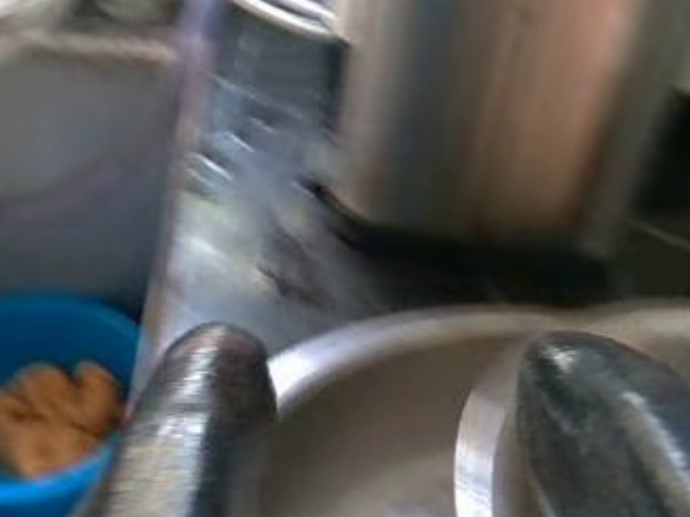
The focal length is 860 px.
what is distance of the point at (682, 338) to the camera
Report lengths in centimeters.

around 19.4 centimeters

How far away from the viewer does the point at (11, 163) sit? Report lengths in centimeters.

around 47.6 centimeters

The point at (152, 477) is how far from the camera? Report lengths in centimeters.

around 6.4 centimeters

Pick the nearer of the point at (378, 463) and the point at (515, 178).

the point at (378, 463)

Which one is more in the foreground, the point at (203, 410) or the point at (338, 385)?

the point at (203, 410)

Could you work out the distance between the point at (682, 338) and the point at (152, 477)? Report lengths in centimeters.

around 15.8 centimeters

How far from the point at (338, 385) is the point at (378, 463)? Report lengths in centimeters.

around 2.3 centimeters

